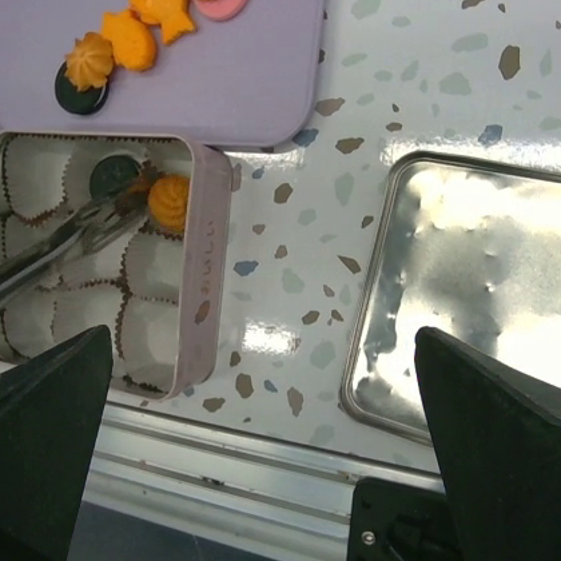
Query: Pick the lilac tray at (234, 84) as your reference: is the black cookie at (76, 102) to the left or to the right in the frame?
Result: Left
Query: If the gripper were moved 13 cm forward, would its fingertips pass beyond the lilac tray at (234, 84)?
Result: No
